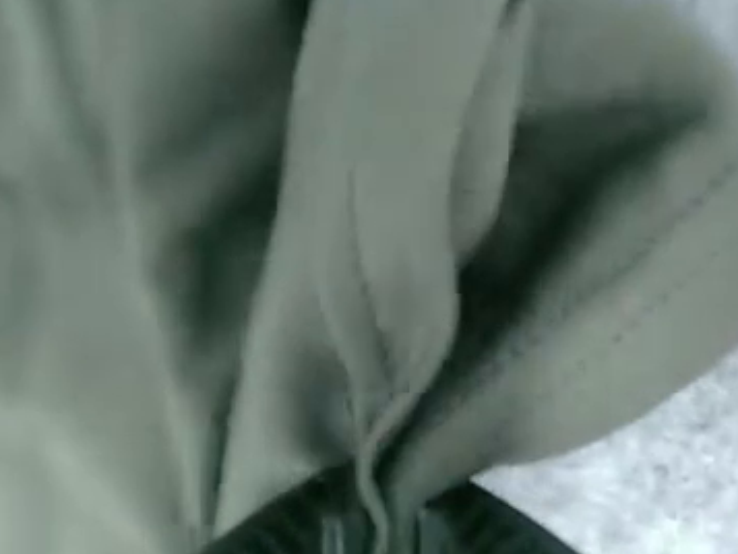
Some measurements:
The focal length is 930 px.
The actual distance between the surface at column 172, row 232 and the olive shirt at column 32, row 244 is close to 21 mm.
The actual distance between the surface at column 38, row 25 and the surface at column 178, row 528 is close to 80 mm.
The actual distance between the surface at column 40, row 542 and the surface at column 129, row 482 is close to 20 mm.
